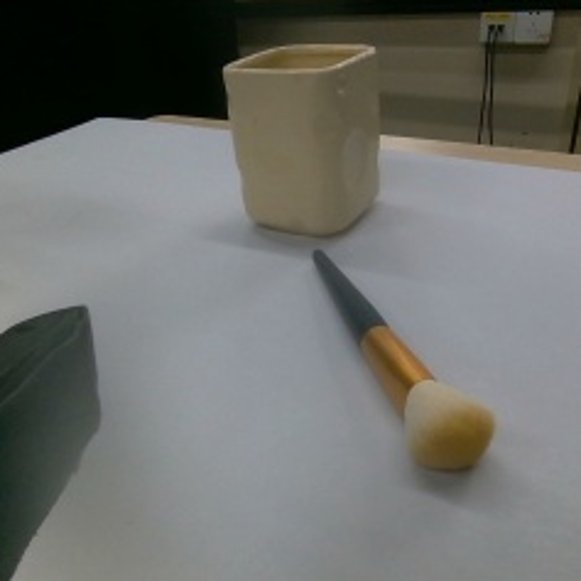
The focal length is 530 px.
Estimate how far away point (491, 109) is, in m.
1.453
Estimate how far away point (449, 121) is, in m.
1.527
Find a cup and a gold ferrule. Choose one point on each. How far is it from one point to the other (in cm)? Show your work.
Cup: pixel (300, 87), depth ≈ 30.3 cm
Gold ferrule: pixel (398, 368), depth ≈ 22.1 cm
Difference in the image plane ≈ 15.4 cm
Depth difference = 30.3 - 22.1 = 8.2 cm
Distance = √(difference in the image plane² + depth difference²) = √(15.4² + 8.2²) = 17.4 cm
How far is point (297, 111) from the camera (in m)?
0.311
